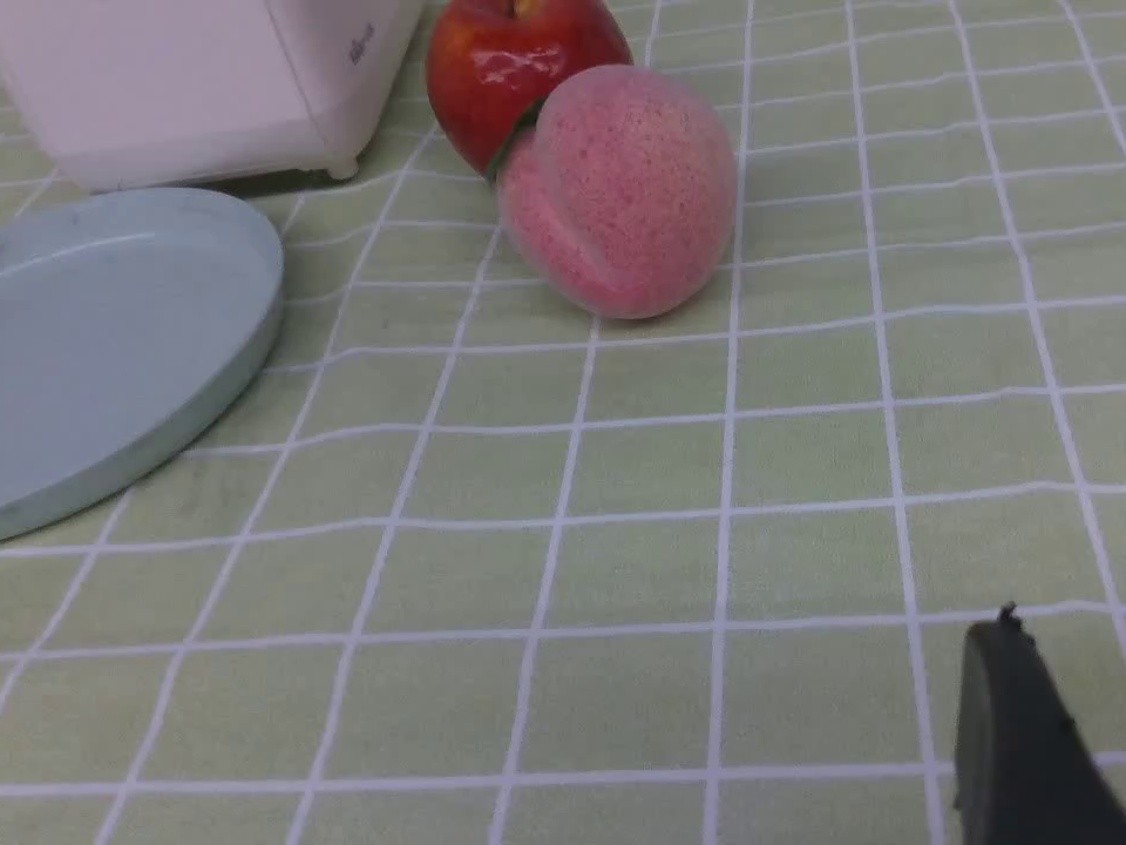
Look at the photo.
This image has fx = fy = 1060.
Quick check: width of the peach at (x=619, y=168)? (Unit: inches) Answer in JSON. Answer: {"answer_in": 2.8}
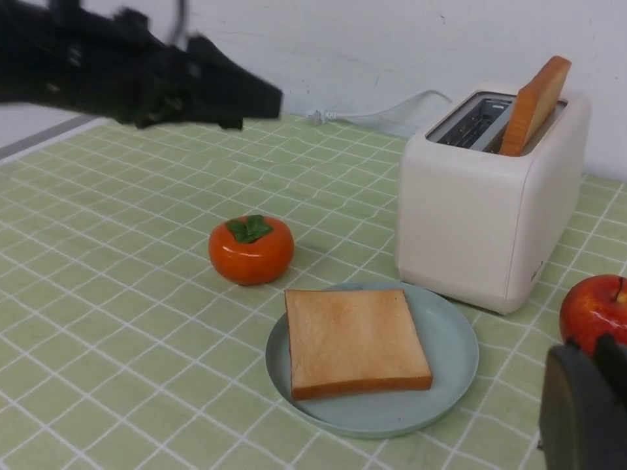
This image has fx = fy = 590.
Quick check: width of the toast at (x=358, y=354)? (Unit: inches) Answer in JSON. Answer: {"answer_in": 4.5}
